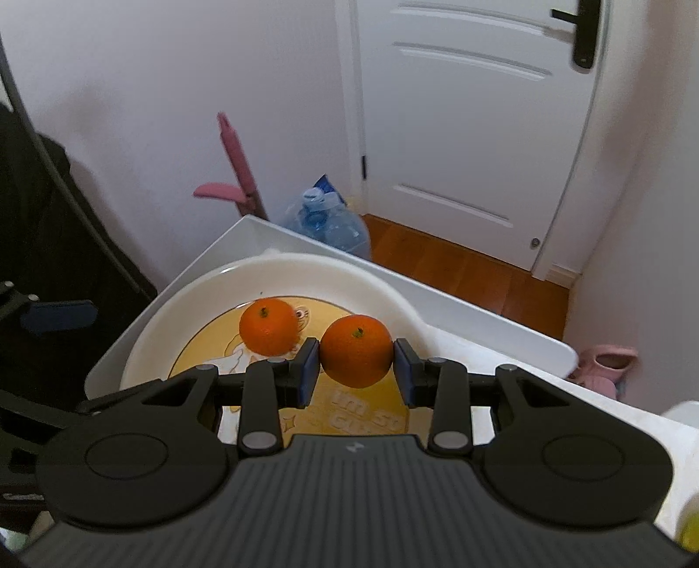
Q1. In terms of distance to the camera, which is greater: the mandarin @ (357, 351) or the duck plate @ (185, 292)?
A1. duck plate

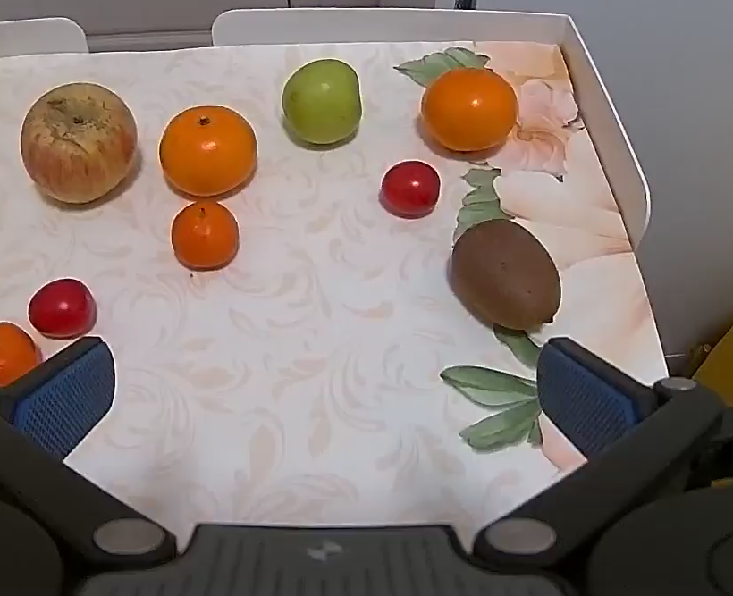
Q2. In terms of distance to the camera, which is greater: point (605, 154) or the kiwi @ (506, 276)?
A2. point (605, 154)

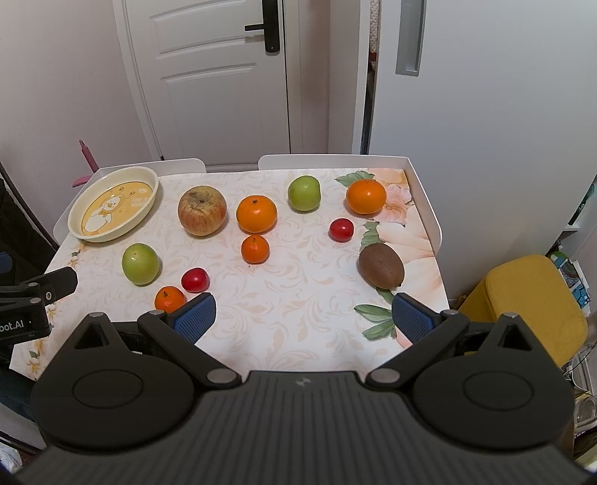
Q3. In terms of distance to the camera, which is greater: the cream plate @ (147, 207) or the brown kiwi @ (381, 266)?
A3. cream plate

